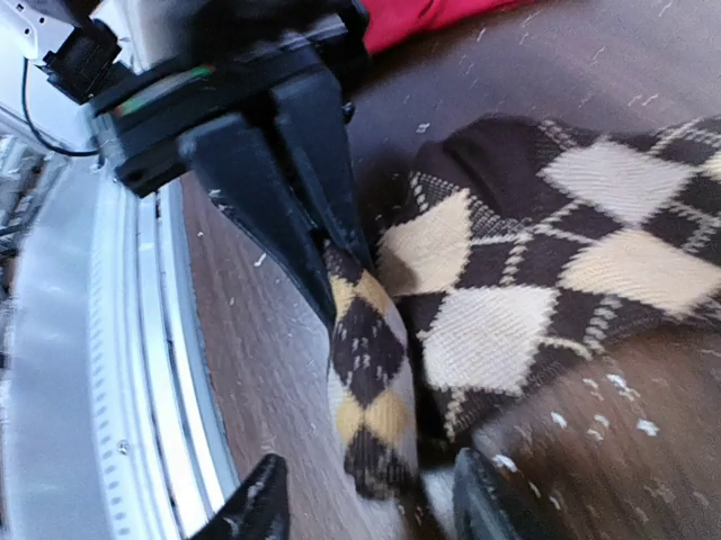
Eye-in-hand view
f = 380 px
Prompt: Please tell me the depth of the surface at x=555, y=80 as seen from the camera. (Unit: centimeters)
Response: 14.5 centimeters

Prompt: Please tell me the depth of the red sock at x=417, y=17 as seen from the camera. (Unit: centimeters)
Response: 18.1 centimeters

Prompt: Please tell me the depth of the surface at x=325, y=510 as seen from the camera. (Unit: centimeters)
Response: 12.8 centimeters

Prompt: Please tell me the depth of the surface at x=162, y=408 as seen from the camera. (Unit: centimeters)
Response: 19.0 centimeters

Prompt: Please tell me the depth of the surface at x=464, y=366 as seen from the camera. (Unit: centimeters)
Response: 11.3 centimeters

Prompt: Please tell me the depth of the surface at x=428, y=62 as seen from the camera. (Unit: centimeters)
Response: 18.6 centimeters

